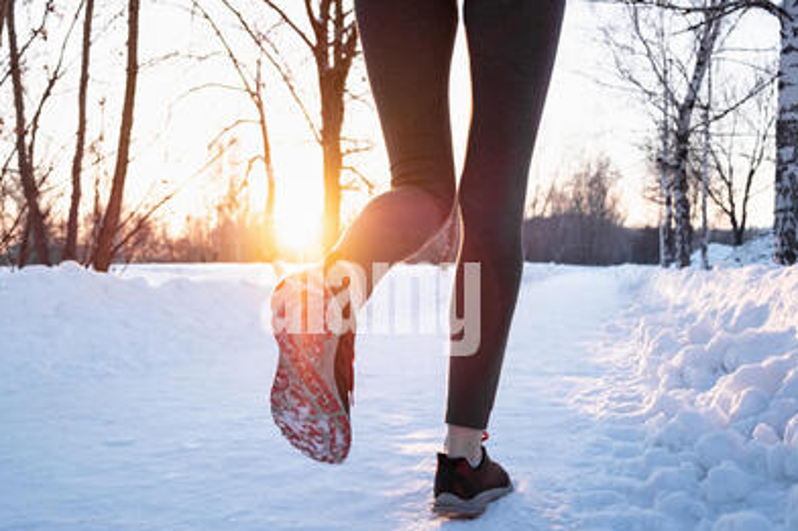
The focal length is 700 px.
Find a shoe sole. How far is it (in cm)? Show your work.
Pixel: (308, 391)
Endpoints: (281, 283), (326, 462)
Apparent size = sqrt((326 - 281)^2 + (462 - 283)^2) = 185 px
Physical size: about 26.5 cm
Distance = focal length * physical size / apparent size = 700 * 26.5 / 185 = 100.3 cm
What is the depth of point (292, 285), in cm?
102.7
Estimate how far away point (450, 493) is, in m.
1.10
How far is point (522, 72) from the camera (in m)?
1.04
